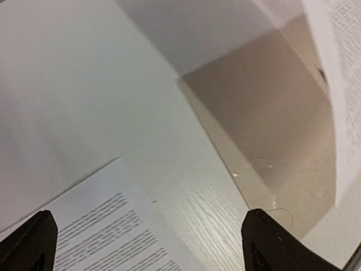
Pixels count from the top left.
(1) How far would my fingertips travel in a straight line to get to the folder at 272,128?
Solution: approx 297 millimetres
